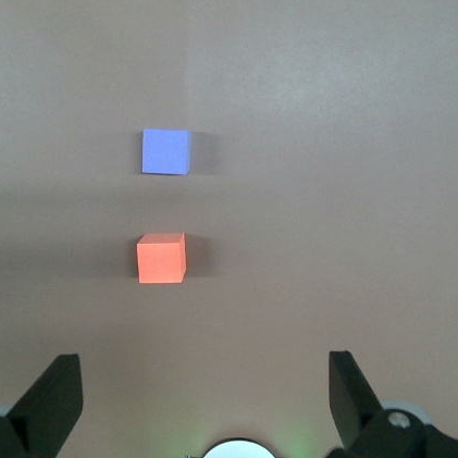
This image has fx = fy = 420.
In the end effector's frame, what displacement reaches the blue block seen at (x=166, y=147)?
Left: 7.6 cm; up: 9.2 cm; forward: 42.7 cm.
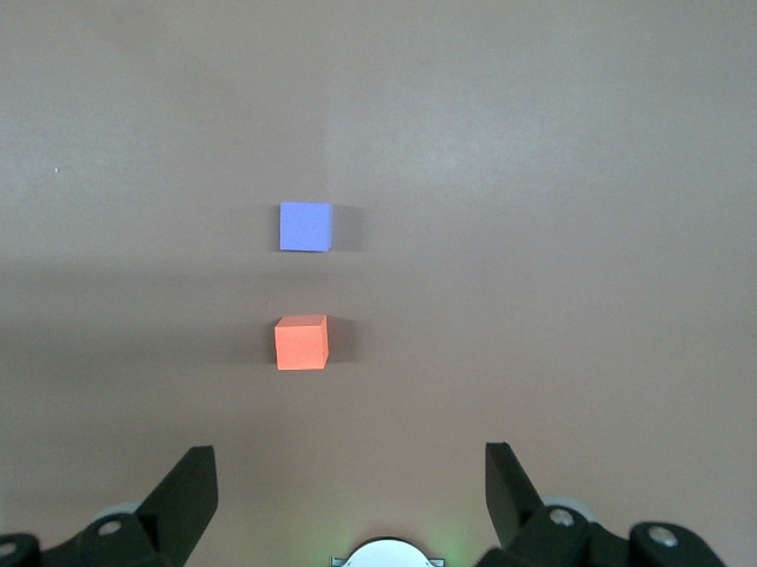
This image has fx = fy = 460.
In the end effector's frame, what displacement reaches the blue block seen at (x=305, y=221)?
Left: 8.0 cm; up: 9.2 cm; forward: 42.7 cm.
